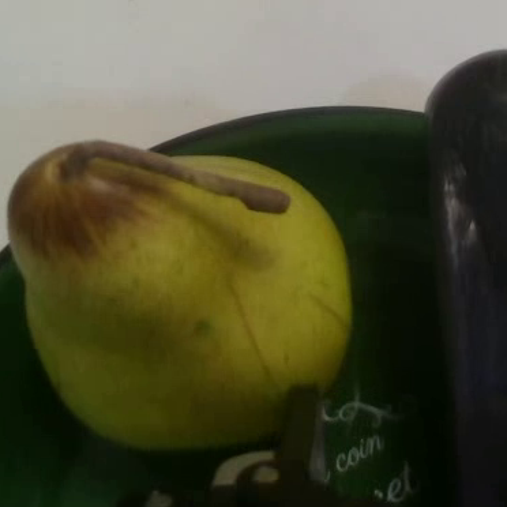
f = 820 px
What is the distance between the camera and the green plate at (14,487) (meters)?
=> 0.219 meters
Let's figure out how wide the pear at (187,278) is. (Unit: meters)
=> 0.076 meters
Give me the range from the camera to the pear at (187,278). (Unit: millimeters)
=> 167 millimeters
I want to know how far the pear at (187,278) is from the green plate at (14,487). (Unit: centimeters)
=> 9.4 centimeters
